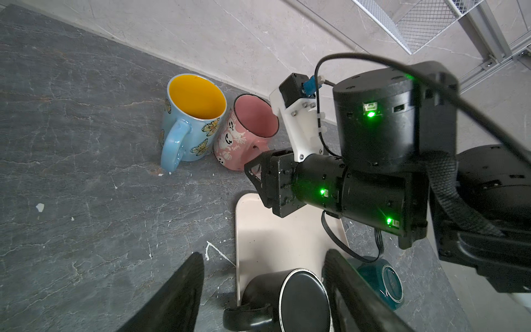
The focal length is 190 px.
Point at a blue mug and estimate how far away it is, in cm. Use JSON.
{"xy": [191, 120], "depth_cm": 24.9}
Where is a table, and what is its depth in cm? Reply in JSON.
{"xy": [86, 172], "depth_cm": 25.6}
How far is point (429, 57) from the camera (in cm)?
56.2
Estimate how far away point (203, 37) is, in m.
0.433
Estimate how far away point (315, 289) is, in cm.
23.7
